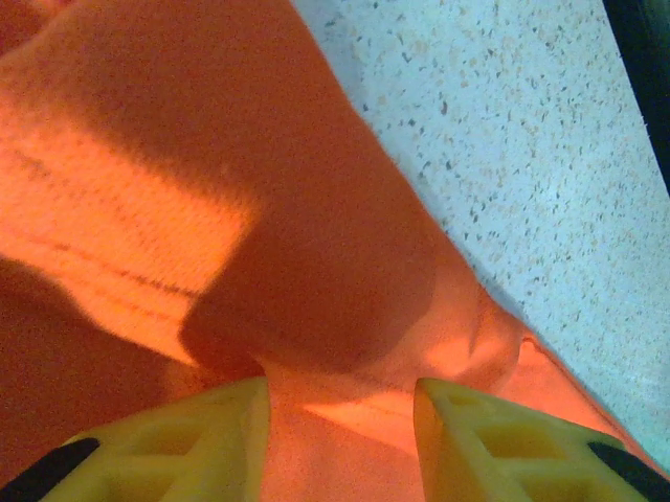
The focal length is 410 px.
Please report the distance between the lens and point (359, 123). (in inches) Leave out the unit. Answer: 4.1
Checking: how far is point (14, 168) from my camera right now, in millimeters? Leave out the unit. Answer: 68
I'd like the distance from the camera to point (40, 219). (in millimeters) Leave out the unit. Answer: 72
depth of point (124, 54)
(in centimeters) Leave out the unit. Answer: 7.2
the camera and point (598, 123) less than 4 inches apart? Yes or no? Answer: no
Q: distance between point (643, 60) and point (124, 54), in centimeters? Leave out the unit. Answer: 25.5
